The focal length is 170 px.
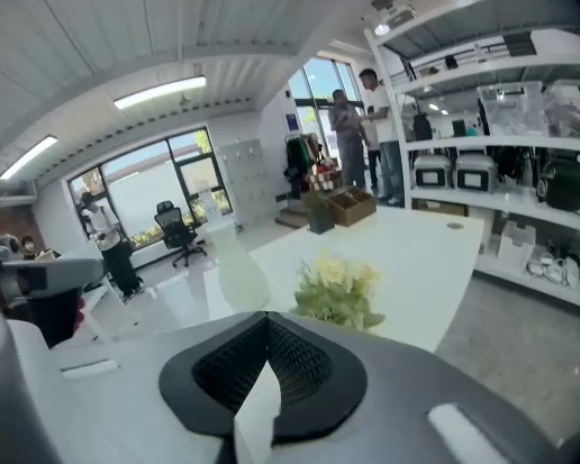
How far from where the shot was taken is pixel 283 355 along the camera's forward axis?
0.303ft

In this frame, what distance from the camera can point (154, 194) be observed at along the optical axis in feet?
9.616

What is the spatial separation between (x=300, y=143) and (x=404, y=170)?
2.991 metres

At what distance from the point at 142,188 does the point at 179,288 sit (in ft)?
8.318

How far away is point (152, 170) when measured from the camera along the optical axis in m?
2.806

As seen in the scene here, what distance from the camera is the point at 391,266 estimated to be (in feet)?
1.207

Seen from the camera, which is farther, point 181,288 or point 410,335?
point 181,288

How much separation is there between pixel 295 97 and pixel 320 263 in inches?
209.24

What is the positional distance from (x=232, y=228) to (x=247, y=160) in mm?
3308

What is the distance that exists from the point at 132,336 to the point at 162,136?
12.077ft

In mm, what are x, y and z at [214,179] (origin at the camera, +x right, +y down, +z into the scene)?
(-1728, -1223, 3538)

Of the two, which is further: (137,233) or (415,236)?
(137,233)

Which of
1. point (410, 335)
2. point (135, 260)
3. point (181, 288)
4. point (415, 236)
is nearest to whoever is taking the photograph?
point (410, 335)

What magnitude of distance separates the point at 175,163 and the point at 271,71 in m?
2.682

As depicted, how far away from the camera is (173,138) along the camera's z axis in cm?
287.8

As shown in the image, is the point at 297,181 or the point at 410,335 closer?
the point at 410,335

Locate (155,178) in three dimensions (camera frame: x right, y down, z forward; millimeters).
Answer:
(-2867, -1170, 2878)

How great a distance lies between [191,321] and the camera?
1351mm

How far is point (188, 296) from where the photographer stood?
5.710ft

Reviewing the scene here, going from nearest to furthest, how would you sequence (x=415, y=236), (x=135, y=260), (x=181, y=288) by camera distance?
(x=415, y=236)
(x=181, y=288)
(x=135, y=260)

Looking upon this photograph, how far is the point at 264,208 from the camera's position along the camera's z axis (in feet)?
11.770

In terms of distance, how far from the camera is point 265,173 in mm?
3442

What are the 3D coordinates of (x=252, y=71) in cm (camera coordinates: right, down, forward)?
(-54.4, -267.7, 211.4)
